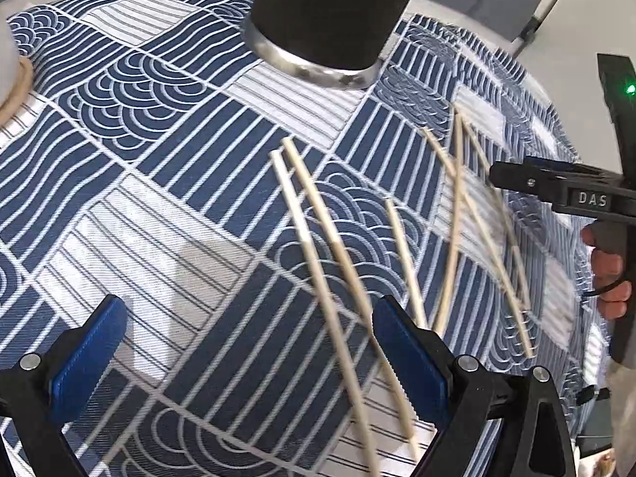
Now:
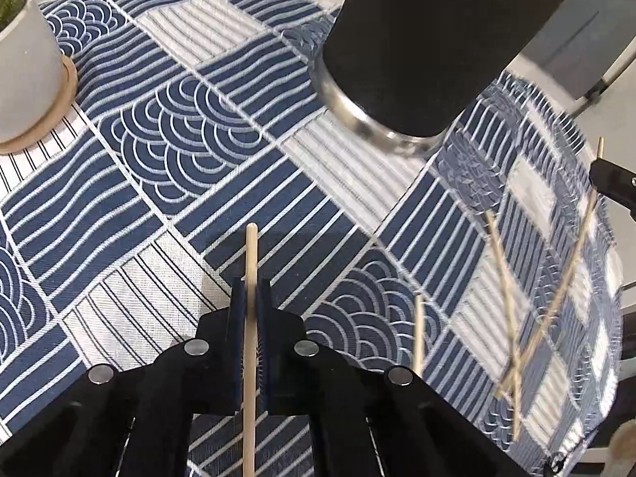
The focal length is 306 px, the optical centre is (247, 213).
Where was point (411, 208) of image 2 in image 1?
[359, 127]
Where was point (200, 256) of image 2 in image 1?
[165, 189]
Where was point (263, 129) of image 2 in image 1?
[206, 81]
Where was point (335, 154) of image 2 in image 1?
[276, 92]
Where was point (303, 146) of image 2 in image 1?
[245, 89]
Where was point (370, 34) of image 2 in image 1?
out of view
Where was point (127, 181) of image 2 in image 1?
[87, 139]
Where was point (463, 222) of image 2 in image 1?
[415, 137]
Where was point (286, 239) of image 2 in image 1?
[245, 163]
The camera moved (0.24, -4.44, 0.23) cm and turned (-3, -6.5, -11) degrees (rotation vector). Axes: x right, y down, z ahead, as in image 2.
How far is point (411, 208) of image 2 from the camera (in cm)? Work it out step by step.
Same point in image 1: (359, 127)
Lens distortion: too large to triangulate
Depth by eye ~ 16.7 cm
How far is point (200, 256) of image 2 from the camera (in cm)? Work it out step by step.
Same point in image 1: (165, 189)
Lens distortion: small
Without the rotation = (165, 189) rotated by (3, 6.5, 11) degrees = (208, 162)
Shift in y = 162 - 256 = -94 px
Pixels from centre = 162 - 213 = -51 px
Depth = (focal length * move down - pixels from centre * move ahead) / shift = (306 * (-4.44) - (-51) * 0.23) / (-94) = (-1358.64 - (-11.73)) / (-94) = -1346.91 / (-94) = 14.3 cm
